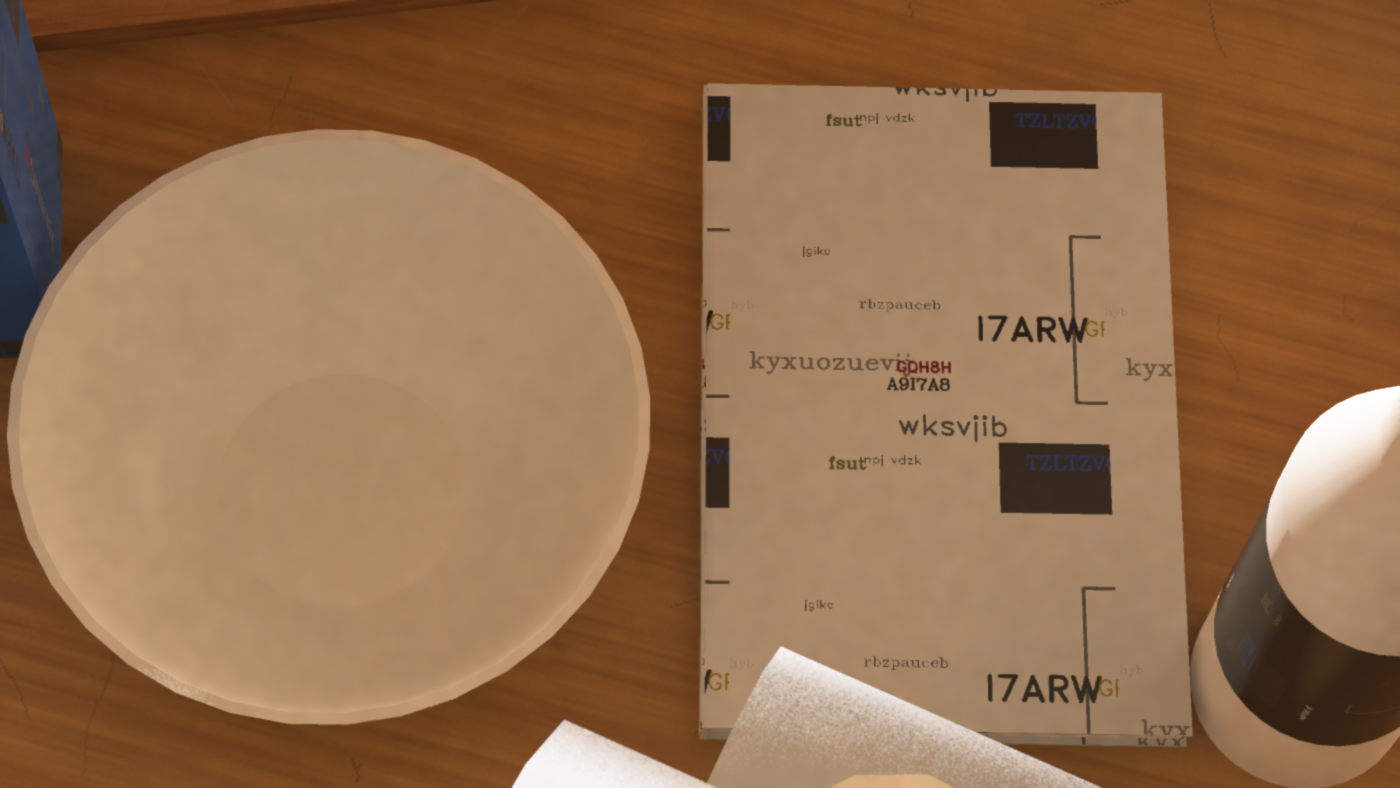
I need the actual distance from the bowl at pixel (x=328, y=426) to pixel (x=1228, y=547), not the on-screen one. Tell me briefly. Roughly 25.1 cm.
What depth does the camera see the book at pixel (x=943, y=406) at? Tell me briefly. 99.4 cm.
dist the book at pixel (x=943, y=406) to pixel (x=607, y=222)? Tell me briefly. Estimated: 11.1 cm.
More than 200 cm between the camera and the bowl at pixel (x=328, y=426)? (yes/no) No.
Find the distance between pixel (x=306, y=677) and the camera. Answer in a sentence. Its depth is about 95.1 cm.
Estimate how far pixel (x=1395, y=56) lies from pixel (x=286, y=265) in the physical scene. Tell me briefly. About 33.0 cm.
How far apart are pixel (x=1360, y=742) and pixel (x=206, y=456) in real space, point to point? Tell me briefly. Just about 32.0 cm.
